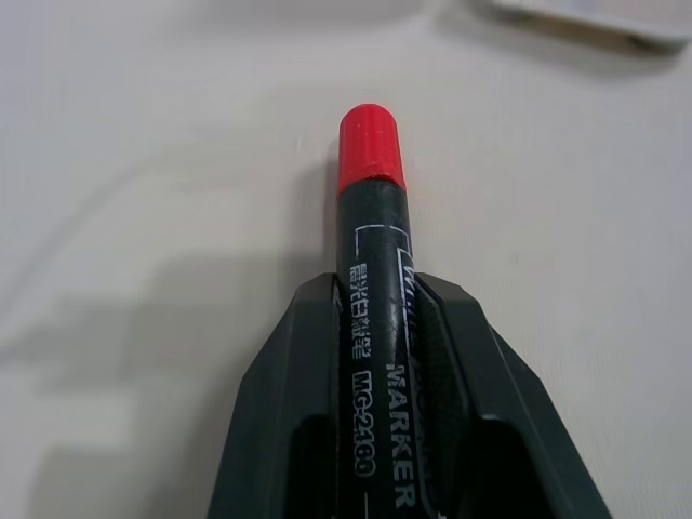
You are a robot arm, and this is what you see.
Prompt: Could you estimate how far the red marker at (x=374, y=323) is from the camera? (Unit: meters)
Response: Roughly 0.08m.

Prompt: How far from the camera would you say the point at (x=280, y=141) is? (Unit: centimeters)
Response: Somewhere near 13cm.

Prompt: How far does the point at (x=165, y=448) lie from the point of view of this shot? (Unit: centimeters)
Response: It's 9cm away.

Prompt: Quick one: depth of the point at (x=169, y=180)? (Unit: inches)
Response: About 5in.

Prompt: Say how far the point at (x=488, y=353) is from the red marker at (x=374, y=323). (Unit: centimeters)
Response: That's roughly 2cm.

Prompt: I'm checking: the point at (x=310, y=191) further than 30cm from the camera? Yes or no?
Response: No.

